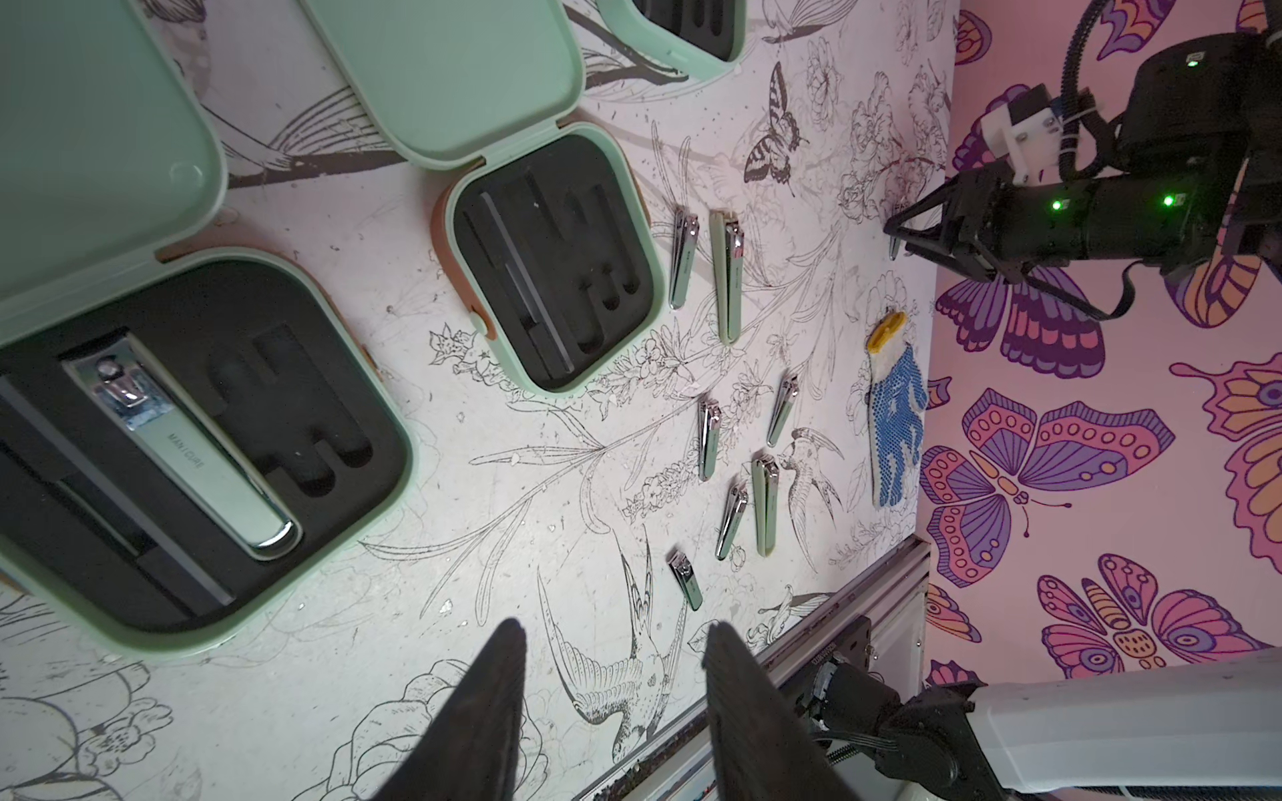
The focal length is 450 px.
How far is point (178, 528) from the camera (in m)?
0.151
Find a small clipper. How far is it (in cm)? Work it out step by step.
Location: (763, 465)
Edges: (765, 454), (765, 555)
Size in pixels = 555 - 454 = 101 px
Actual size: about 8.6 cm
Depth = focal length * actual size / size in pixels = 450 * 8.6 / 101 = 38.3 cm
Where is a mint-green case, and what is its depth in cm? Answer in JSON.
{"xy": [113, 171], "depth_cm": 12.6}
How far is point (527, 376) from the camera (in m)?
0.215
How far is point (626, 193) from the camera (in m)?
0.247
